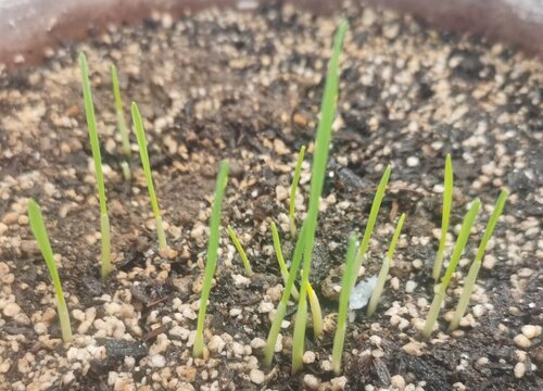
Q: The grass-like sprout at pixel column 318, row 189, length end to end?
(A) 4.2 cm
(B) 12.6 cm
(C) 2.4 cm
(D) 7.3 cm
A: D
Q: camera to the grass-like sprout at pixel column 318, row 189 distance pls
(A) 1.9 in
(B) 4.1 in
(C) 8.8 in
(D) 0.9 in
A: C
